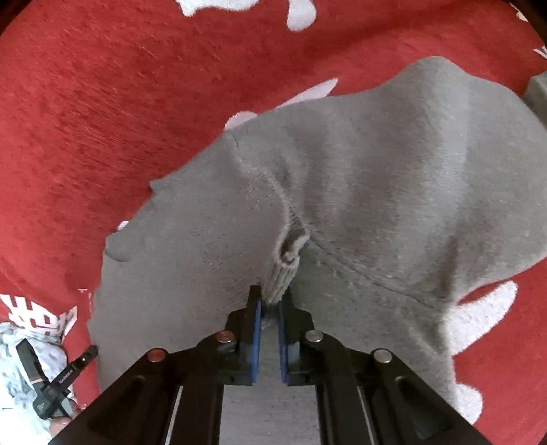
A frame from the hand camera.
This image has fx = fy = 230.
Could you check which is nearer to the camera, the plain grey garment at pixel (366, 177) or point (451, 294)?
Of the two, the plain grey garment at pixel (366, 177) and point (451, 294), the one nearest the camera is point (451, 294).
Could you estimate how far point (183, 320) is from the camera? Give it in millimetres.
Seen from the camera, point (183, 320) lies at a depth of 158 millimetres.
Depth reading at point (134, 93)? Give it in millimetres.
Along the camera's viewing axis, point (134, 93) is 124 millimetres out.
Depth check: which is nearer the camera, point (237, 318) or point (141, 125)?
Of point (141, 125) and point (237, 318), the one nearer the lens is point (237, 318).
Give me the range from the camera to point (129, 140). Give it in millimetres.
Point (129, 140) sits 156 millimetres from the camera.
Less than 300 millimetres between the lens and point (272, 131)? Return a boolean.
True
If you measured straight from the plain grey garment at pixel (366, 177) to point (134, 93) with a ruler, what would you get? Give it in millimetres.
Point (134, 93) lies at a distance from the plain grey garment at pixel (366, 177) of about 173 millimetres.
